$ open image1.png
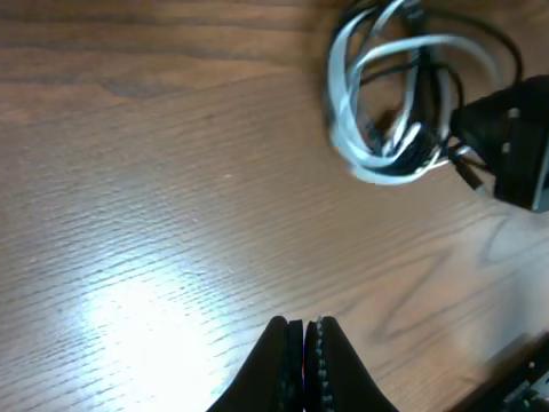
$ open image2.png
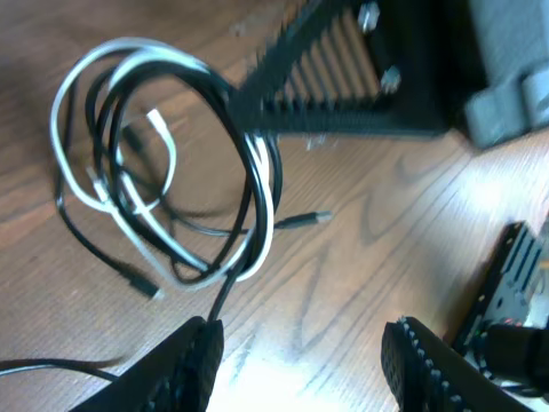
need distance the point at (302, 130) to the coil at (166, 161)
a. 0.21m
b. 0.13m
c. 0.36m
a. 0.21m
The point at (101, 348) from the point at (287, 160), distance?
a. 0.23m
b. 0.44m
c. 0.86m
a. 0.23m
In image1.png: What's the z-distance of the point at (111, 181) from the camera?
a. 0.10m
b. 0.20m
b. 0.20m
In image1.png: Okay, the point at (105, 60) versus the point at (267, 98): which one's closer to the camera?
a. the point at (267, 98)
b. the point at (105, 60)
b. the point at (105, 60)
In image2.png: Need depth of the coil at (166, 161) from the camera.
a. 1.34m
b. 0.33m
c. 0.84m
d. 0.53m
b. 0.33m
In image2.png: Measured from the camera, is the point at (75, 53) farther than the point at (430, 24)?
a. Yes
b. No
a. Yes
